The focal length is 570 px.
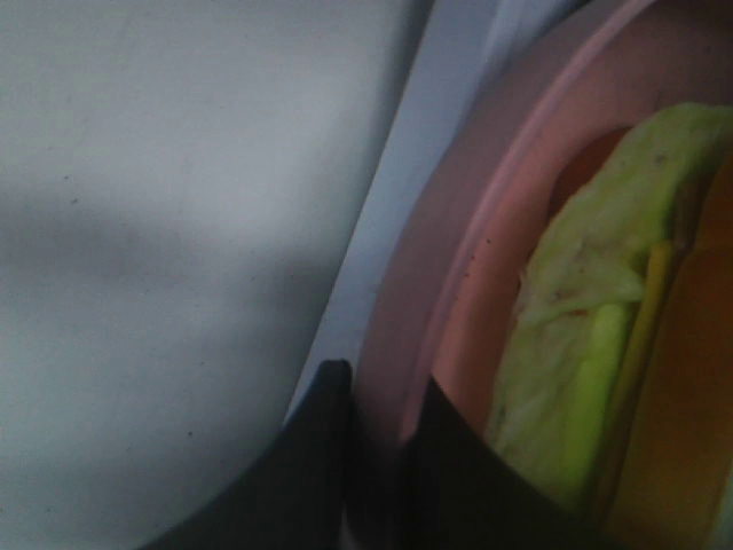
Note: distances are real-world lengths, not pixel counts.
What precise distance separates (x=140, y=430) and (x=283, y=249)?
68 millimetres

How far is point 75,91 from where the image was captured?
0.142 m

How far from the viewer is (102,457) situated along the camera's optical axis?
166mm

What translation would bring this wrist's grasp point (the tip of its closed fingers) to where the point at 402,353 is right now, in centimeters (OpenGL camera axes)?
(0.6, 1.6, 3.1)

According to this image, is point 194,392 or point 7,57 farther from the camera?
point 194,392

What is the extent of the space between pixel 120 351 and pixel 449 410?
10.7 centimetres

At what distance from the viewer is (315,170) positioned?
7.09 inches

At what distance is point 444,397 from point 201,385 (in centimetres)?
10.3

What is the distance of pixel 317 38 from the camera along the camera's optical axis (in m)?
0.171

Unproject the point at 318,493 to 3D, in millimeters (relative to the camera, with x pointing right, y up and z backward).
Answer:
(-6, -30, -71)

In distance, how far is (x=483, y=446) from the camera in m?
0.084

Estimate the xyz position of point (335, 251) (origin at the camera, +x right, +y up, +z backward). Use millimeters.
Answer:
(-10, 1, -190)

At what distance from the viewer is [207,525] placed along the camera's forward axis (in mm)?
63

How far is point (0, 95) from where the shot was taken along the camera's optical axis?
13.5 centimetres

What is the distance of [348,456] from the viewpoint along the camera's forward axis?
10.0 centimetres

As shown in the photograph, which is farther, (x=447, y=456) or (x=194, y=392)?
(x=194, y=392)

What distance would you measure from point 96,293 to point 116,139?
0.042m

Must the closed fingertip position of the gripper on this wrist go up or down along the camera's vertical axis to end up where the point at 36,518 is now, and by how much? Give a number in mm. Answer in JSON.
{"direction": "down", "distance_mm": 42}

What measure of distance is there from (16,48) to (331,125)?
0.084 meters

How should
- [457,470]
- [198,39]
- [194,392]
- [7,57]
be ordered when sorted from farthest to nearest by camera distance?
[194,392]
[198,39]
[7,57]
[457,470]

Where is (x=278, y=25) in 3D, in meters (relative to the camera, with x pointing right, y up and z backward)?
(-0.025, 0.065, -0.164)

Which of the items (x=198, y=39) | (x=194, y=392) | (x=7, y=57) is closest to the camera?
(x=7, y=57)

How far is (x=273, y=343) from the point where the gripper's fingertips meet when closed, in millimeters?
73

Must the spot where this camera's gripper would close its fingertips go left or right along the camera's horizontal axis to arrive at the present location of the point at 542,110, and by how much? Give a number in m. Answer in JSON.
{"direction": "right", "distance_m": 0.027}

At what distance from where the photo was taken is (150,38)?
14.8 centimetres

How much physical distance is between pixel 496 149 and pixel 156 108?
0.331ft

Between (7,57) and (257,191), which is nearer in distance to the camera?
(7,57)
